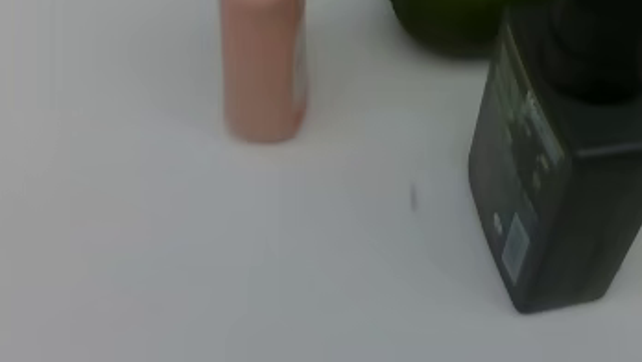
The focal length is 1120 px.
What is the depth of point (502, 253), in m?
0.40
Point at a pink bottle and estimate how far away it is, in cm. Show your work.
Location: (262, 34)
Edge pixels: (220, 10), (303, 10)
Span in the image = 303 − 220 = 83 px
Physical span ≈ 2.8 cm
Distance from the camera = focal length × physical span ÷ span in the image = 1120 × 2.8 ÷ 83 = 37.8 cm
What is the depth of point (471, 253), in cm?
40.9
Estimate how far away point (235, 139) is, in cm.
43.9
